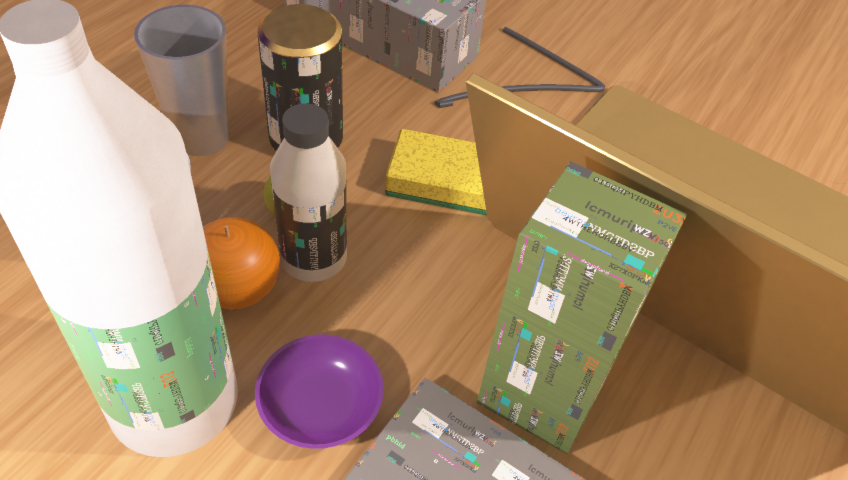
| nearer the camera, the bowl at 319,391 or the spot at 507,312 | The spot at 507,312. |
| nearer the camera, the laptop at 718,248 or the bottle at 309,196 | The laptop. |
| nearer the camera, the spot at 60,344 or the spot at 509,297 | The spot at 509,297. |
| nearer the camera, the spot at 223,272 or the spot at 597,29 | The spot at 223,272. |
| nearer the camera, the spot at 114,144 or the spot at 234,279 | The spot at 114,144. |
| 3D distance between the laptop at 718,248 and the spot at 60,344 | 0.45 metres. |
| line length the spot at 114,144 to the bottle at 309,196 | 0.21 metres. |
